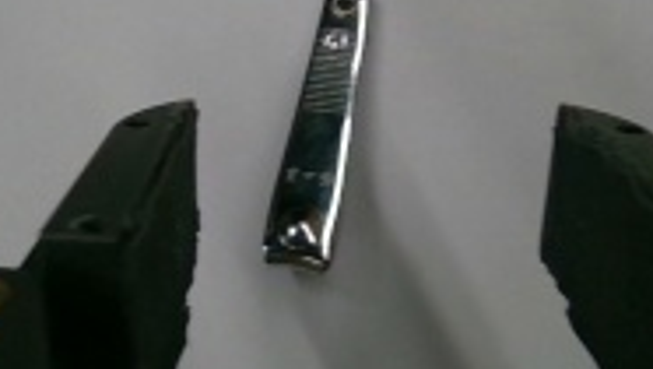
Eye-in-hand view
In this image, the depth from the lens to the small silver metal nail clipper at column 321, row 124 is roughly 143 millimetres.
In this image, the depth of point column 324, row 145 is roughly 141 millimetres.
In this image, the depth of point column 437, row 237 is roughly 145 millimetres.
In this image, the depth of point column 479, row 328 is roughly 141 millimetres.
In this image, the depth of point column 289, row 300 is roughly 145 millimetres.
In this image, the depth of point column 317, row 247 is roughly 136 millimetres.
